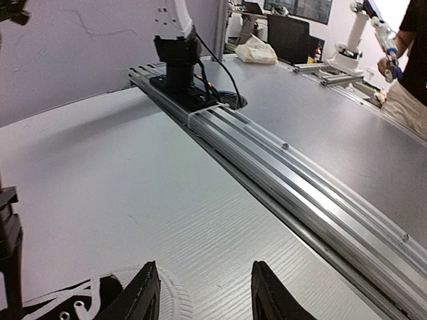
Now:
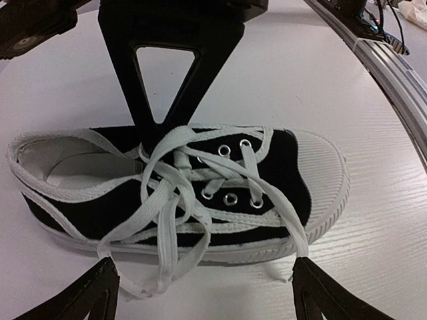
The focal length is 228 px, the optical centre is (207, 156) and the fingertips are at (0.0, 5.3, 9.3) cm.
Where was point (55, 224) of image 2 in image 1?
out of view
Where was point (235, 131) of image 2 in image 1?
[68, 295]
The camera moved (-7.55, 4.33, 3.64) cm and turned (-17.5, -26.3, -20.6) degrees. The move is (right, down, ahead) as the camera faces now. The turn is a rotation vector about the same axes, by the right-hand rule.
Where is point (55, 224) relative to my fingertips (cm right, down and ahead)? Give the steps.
Same point in image 1: out of view, so can't triangulate
Depth ≈ 11.7 cm
Right of the camera ≈ -9.5 cm
Down from the camera ≈ 4.3 cm
Offset = (right, down, depth) - fingertips = (-9.5, 4.3, 11.7) - (0.0, 5.3, 9.3) = (-9.5, -1.0, 2.4) cm
If I closed now, would that point be between the fingertips? no
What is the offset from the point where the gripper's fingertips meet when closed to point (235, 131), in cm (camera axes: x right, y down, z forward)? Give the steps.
Same point in image 1: (68, 295)
Lens distortion: too large to triangulate
Depth ≈ 15.1 cm
Right of the camera = (x - centre x) · depth / focal length = (235 - 207) · 15.1 / 228 = 1.9 cm
Down from the camera = (y - centre y) · depth / focal length = (131 - 156) · 15.1 / 228 = -1.7 cm
Offset = (right, down, depth) - fingertips = (1.9, -1.7, 15.1) - (0.0, 5.3, 9.3) = (1.9, -7.0, 5.8) cm
If I closed now, would that point be between the fingertips? no
